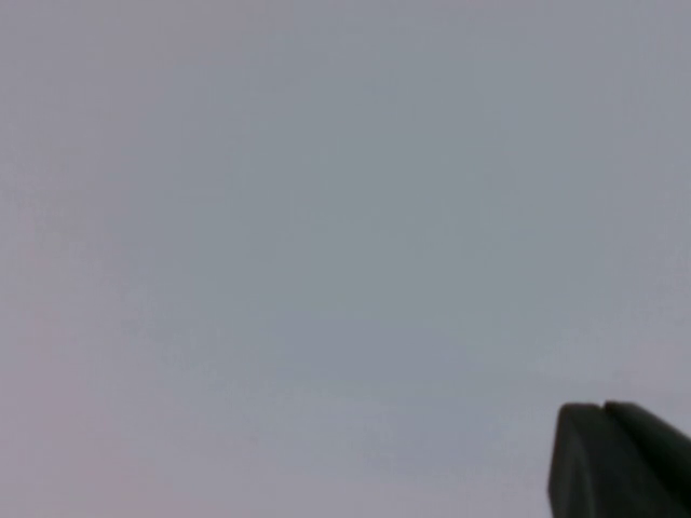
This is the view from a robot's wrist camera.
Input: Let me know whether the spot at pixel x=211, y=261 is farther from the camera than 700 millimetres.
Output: No
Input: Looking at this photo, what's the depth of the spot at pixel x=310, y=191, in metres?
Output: About 0.358 metres
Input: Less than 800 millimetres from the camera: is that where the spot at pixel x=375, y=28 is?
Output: Yes
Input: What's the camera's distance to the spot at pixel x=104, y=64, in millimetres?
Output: About 360 millimetres
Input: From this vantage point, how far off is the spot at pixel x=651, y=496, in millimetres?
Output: About 84 millimetres
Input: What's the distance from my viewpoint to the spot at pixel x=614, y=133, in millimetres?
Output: About 341 millimetres
